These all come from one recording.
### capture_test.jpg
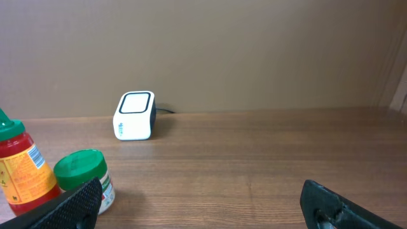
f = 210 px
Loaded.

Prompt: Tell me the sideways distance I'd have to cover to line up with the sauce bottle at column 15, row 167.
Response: 23.9 centimeters to the left

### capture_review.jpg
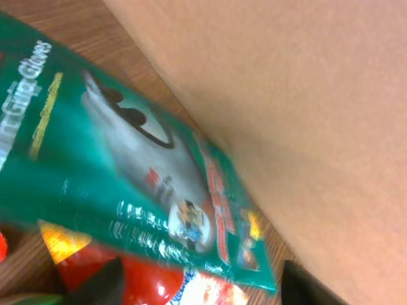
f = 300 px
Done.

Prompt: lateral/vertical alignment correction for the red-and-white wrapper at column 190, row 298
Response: 0.8 centimeters to the left / 10.4 centimeters down

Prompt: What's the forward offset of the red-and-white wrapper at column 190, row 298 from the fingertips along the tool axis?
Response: 8.1 centimeters

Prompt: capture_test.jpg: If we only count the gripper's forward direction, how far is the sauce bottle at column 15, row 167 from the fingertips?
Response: 13.6 centimeters

